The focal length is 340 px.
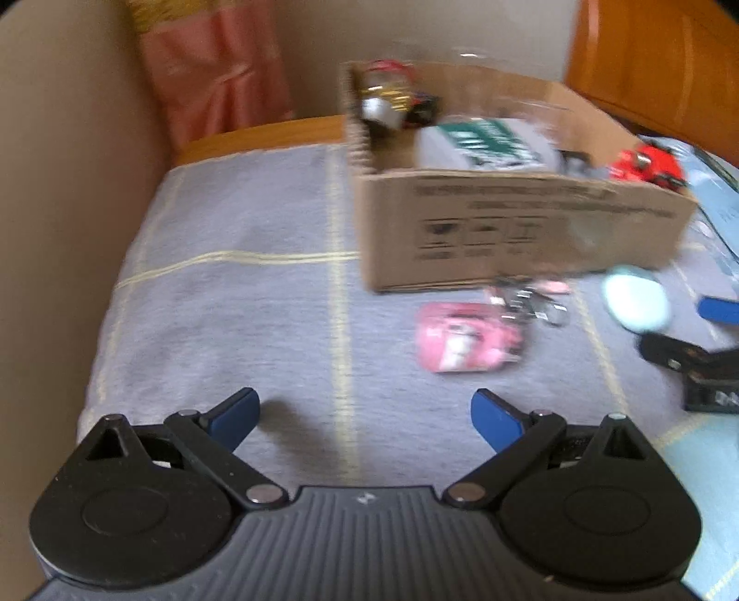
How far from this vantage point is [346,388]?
6.33 inches

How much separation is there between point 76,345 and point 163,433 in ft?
1.32

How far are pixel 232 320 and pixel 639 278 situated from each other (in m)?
0.26

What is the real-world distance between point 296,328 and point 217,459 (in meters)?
0.11

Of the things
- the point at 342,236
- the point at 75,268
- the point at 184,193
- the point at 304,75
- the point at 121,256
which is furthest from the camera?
the point at 304,75

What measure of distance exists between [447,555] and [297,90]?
92.2cm

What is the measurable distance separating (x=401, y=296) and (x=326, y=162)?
149mm

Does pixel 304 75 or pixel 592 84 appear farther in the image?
pixel 304 75

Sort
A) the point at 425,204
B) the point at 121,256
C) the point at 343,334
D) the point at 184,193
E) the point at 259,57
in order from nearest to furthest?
1. the point at 425,204
2. the point at 343,334
3. the point at 184,193
4. the point at 121,256
5. the point at 259,57

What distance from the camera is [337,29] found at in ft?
1.97

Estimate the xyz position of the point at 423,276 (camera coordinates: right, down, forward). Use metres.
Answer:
(0.031, -0.019, 0.184)

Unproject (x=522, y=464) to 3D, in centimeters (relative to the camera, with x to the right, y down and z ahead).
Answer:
(3.6, 3.5, 6.8)

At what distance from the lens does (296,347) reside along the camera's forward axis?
0.17 meters

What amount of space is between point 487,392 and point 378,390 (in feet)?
0.17

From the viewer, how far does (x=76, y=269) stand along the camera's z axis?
330 mm

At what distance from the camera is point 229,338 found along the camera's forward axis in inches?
6.80

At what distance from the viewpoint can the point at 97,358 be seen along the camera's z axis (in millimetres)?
170

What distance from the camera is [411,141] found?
0.905ft

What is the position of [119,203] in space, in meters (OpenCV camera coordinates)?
(-0.383, -0.168, 0.415)

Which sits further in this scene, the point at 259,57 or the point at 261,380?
the point at 259,57

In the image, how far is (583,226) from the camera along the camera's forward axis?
16.3 centimetres

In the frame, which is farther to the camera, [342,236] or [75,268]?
[75,268]

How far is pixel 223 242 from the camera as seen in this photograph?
21.3 centimetres
